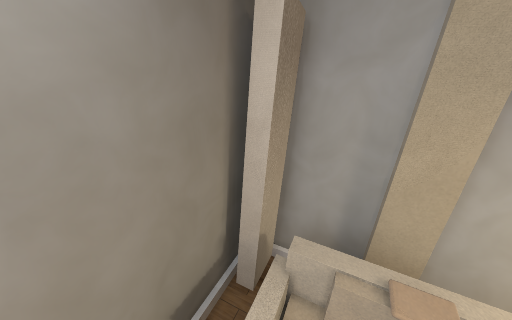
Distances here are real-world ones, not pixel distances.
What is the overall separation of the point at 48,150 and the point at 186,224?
2.623 feet

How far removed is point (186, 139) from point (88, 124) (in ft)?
1.502

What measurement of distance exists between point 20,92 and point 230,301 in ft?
6.366

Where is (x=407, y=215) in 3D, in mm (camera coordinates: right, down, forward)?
(1156, 423, 1564)

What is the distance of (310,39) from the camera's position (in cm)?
162.7

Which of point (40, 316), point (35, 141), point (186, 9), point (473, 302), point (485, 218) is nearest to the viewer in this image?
point (35, 141)

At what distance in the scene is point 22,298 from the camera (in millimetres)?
599

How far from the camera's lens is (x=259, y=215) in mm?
1525

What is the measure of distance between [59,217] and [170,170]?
0.446 meters

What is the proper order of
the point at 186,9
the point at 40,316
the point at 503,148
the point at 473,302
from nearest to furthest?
1. the point at 40,316
2. the point at 186,9
3. the point at 473,302
4. the point at 503,148

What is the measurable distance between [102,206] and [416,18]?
6.683ft

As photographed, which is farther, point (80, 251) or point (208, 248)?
point (208, 248)

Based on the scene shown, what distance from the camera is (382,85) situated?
151.9 cm

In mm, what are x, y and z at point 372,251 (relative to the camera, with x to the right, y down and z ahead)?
(1000, 785, 1760)

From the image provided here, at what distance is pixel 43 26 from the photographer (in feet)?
1.703

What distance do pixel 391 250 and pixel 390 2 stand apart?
1840 millimetres

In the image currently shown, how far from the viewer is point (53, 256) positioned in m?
0.647

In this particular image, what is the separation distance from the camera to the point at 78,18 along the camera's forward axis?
578 millimetres

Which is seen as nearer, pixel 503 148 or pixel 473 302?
pixel 473 302

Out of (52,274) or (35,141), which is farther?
(52,274)

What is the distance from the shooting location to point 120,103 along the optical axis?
0.733 m

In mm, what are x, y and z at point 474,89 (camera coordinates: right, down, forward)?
(1296, -418, 1216)

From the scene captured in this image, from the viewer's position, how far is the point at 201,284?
62.21 inches
